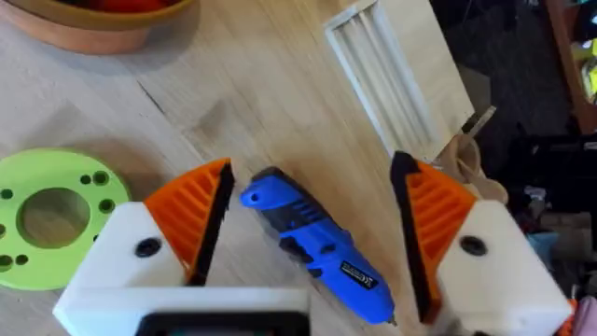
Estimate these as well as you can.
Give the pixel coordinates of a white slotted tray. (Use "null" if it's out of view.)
(382, 75)
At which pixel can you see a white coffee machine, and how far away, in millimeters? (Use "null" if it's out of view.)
null
